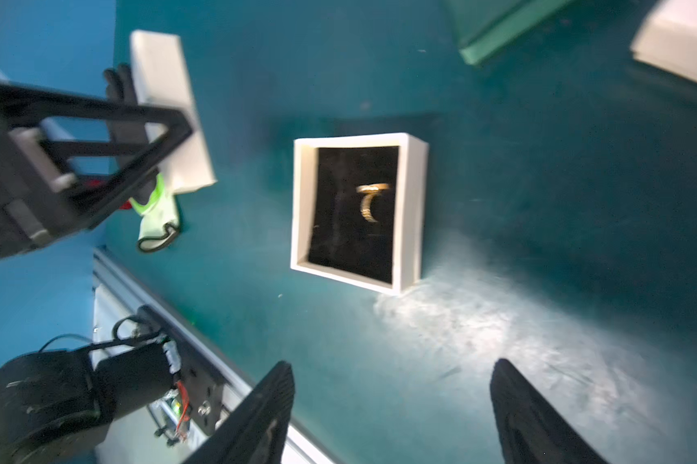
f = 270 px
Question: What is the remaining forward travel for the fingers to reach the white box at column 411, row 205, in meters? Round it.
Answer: That'd be 0.09 meters.

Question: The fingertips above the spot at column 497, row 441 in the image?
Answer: Yes.

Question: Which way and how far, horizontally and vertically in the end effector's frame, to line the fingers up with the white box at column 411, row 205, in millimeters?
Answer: The in-plane displacement from the gripper axis to the white box at column 411, row 205 amounts to 15 millimeters to the right and 27 millimeters up.

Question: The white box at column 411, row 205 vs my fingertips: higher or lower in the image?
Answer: In the image, the white box at column 411, row 205 appears higher than the fingertips.

